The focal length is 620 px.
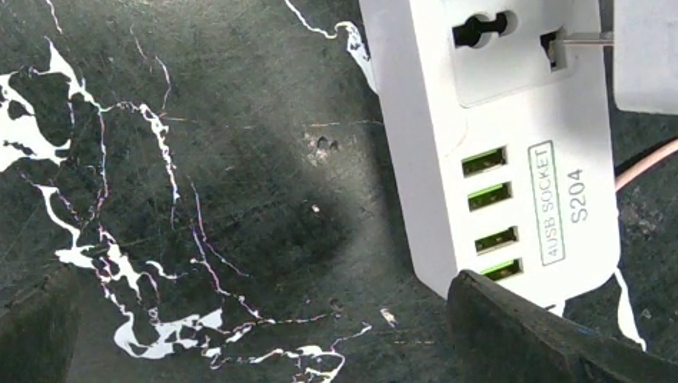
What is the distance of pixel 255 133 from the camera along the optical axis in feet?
0.554

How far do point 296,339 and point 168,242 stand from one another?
5.1 cm

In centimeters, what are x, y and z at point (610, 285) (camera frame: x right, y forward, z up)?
(9.2, 22.1, -3.2)

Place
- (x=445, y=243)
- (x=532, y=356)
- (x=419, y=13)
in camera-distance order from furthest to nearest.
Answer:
(x=445, y=243), (x=419, y=13), (x=532, y=356)

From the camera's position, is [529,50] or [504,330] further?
[529,50]

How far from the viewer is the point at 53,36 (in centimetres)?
14.6

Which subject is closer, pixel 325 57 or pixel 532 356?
pixel 532 356

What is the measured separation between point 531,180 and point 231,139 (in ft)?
0.260

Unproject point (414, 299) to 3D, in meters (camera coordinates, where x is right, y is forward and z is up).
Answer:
(0.023, 0.198, -0.034)

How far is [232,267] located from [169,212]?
0.97 inches

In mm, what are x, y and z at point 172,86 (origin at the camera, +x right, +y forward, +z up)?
(-44, 159, 27)

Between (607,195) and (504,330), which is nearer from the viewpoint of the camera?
(504,330)

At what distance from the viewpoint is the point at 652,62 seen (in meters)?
0.129

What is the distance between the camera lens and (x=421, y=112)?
0.155m

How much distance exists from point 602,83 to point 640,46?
0.035m

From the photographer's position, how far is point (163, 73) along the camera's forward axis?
0.157 meters

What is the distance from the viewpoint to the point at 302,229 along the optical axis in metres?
0.180

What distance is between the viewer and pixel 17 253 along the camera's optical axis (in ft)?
0.509

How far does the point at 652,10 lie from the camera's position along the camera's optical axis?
0.125m

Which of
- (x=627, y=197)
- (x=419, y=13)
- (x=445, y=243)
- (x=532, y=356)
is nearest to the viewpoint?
(x=532, y=356)

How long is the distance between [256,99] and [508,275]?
8.3 cm

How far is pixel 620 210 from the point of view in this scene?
0.215 metres

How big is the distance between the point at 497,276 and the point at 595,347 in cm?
7.2
